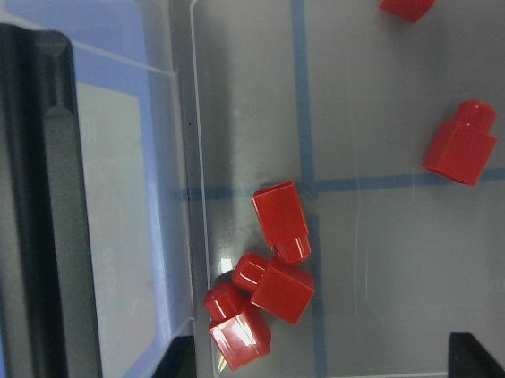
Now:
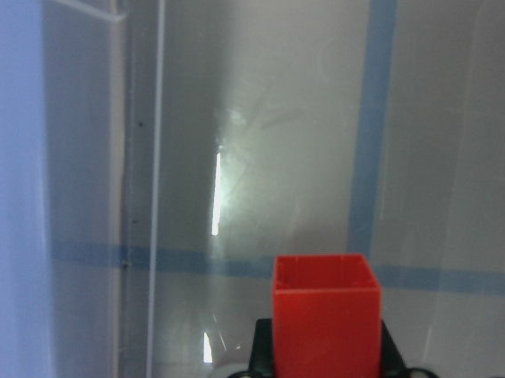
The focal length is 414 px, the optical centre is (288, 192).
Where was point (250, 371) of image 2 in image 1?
on the gripper
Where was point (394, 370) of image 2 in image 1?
on the gripper
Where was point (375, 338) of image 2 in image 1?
on the gripper
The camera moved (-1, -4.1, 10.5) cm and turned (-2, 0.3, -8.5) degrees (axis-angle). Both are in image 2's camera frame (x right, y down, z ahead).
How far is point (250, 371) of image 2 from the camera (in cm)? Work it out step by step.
Match in image 1: it moves with the camera, so can't triangulate
Depth by eye ~ 11.8 cm
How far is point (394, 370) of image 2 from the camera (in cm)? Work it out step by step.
Match in image 1: it moves with the camera, so can't triangulate
Depth by eye ~ 12.0 cm
